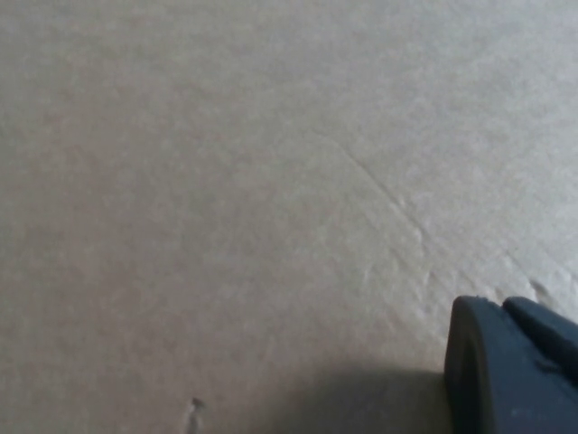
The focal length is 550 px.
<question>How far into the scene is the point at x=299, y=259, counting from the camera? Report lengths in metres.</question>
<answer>The point at x=299, y=259 sits about 0.165 metres away.</answer>
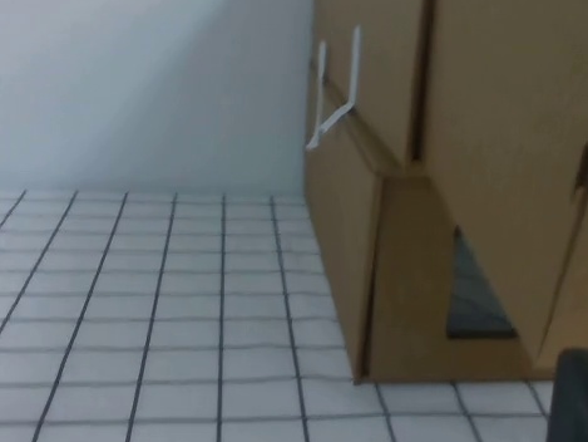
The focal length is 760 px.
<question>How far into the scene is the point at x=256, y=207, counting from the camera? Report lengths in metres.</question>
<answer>The point at x=256, y=207 sits about 0.669 metres away.</answer>
